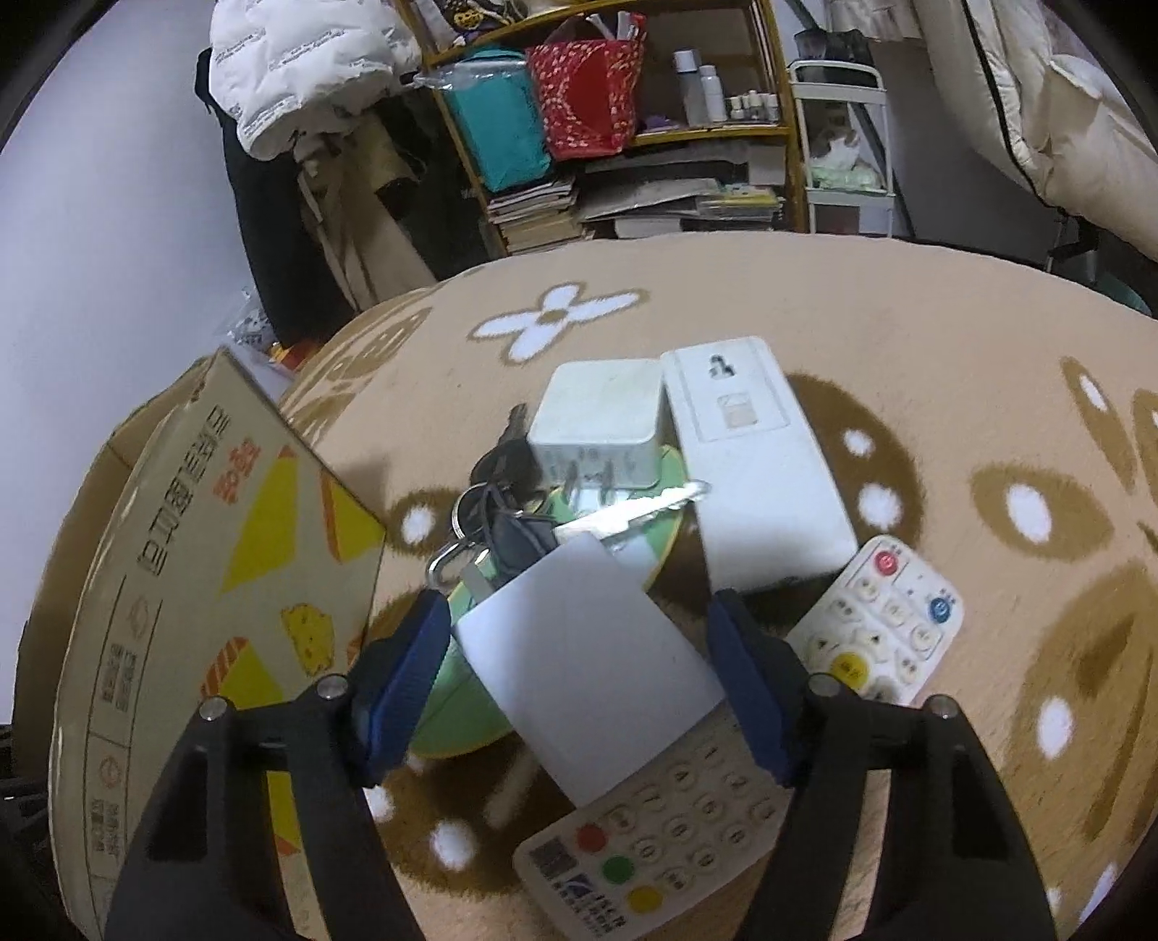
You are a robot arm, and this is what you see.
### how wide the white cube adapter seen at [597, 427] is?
Looks like 0.046 metres.

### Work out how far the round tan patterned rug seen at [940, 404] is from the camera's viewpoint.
0.147 metres from the camera.

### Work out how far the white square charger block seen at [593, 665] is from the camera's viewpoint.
0.105 metres from the camera.

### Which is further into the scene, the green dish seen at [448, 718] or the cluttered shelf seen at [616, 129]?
The cluttered shelf is further.

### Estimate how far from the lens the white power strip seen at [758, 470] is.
Looks like 0.140 metres.

